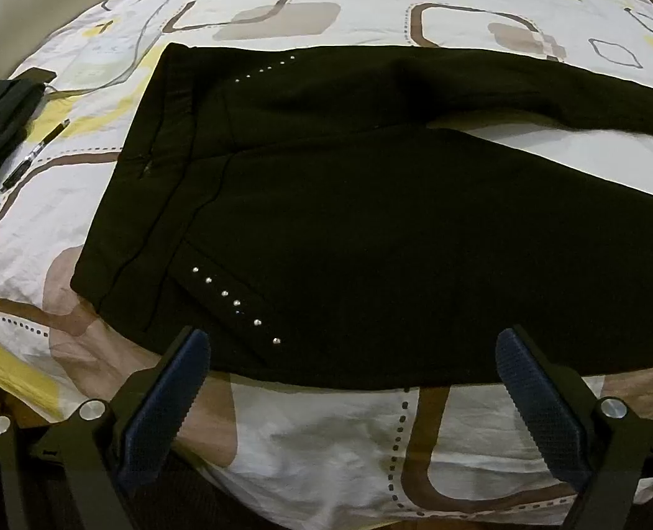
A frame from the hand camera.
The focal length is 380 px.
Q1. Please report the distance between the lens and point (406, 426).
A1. Roughly 0.233 m.

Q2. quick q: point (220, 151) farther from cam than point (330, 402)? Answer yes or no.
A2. Yes.

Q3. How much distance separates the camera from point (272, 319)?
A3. Roughly 0.230 m.

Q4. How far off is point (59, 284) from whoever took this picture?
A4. Roughly 0.271 m.

